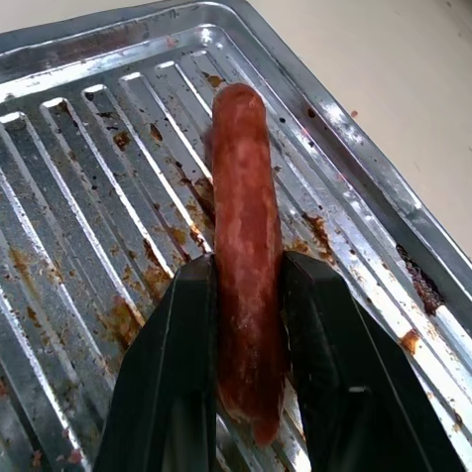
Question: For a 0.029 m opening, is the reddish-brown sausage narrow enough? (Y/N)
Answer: Y.

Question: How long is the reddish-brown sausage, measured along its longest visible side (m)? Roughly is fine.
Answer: 0.09

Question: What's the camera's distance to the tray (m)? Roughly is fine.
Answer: 0.11

